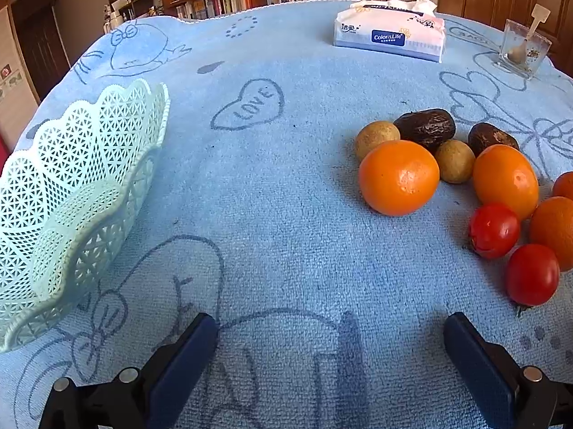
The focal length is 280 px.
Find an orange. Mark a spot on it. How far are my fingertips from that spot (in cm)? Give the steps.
Where the fingertips would meet: pixel (328, 310), depth ≈ 13.1 cm
Orange: pixel (398, 174), depth ≈ 11.9 cm
Forward = object depth - fingertip depth = 11.9 - 13.1 = -1.2 cm
Right of the fingertips ≈ 3.1 cm
Down from the fingertips ≈ -6.2 cm
Straight-line distance = √(forward² + right² + down²) = √((-1.2)² + 3.1² + (-6.2)²) = 7.0 cm
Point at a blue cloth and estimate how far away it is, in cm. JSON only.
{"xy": [330, 412], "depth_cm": 8.7}
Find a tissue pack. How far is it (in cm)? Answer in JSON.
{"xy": [398, 27], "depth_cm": 23.6}
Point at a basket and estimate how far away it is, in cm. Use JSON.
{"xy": [95, 150], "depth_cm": 16.1}
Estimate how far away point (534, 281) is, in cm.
9.6
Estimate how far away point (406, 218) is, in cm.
13.9
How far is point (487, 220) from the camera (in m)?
0.114
